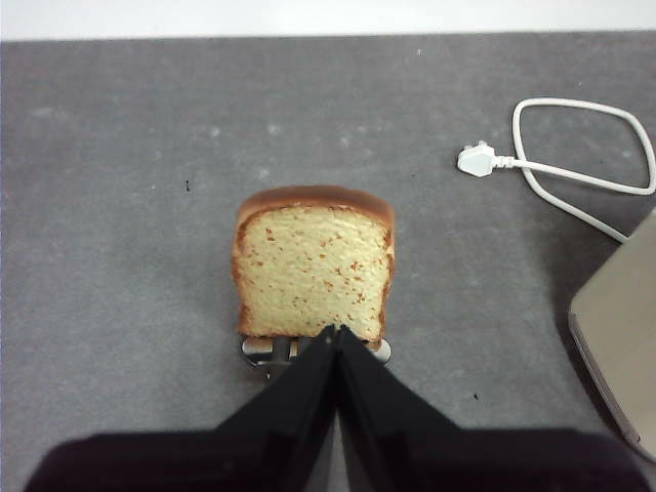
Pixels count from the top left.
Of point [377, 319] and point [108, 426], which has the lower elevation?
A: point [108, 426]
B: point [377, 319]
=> A: point [108, 426]
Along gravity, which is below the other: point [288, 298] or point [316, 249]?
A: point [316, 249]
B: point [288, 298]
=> B: point [288, 298]
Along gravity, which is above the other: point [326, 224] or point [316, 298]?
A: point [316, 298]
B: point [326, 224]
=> B: point [326, 224]
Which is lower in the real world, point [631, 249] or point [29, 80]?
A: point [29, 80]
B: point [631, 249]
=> A: point [29, 80]
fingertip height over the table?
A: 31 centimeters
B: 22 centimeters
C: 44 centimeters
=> B: 22 centimeters
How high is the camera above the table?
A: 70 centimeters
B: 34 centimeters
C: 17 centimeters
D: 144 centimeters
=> B: 34 centimeters
